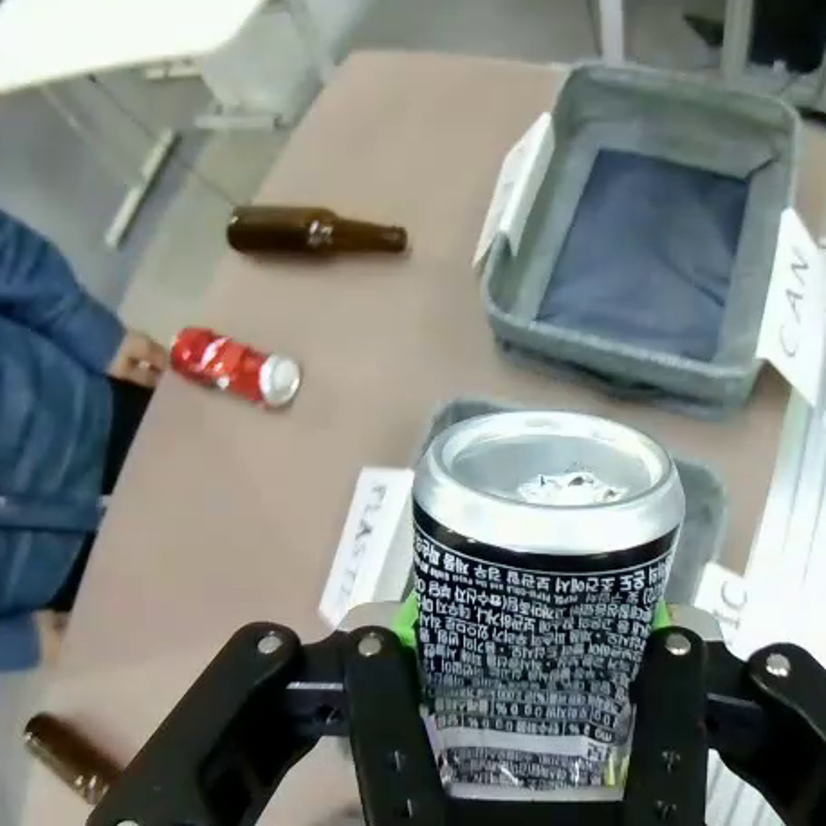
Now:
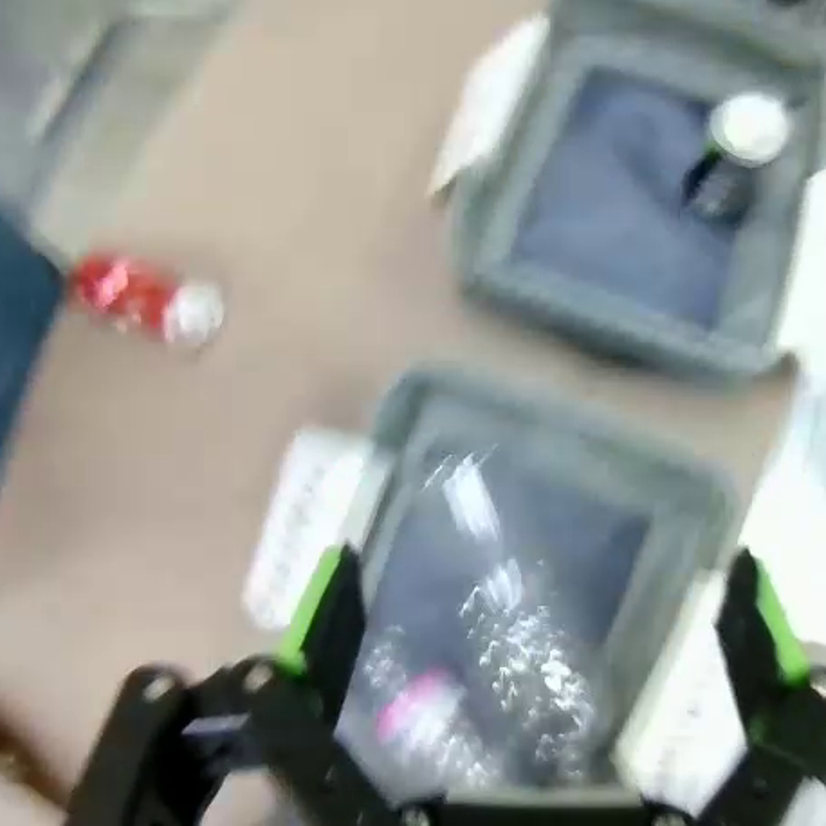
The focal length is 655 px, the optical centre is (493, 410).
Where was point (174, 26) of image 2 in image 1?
[237, 135]
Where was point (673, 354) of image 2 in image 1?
[669, 374]
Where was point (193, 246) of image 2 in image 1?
[275, 319]
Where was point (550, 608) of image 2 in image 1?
hidden
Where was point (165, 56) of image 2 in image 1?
[231, 164]
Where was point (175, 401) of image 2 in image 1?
[263, 446]
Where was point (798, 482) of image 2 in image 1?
[818, 501]
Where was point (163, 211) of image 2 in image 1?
[247, 292]
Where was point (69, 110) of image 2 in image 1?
[143, 215]
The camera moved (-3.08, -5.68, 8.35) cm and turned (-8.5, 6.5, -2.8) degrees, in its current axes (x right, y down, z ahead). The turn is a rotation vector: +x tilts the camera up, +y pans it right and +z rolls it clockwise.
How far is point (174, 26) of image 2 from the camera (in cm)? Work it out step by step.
In image 1: (237, 135)
Lens distortion: too large to triangulate
Estimated depth ≈ 162.1 cm
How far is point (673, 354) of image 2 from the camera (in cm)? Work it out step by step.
In image 1: (669, 374)
Lens distortion: small
Without the rotation = (669, 374) rotated by (8.5, -6.5, 2.8) degrees = (598, 284)
Disparity in x = 598 − 673 = -75 px
Pixels from centre = 598 − 493 = 105 px
Depth = (focal length × move right − pixels from centre × move ahead) ÷ disparity = (655 × (-3.08) − 105 × 8.35) ÷ (-75) = (-2017.4 − 876.75) ÷ (-75) = -2894.15 ÷ (-75) = 38.6 cm
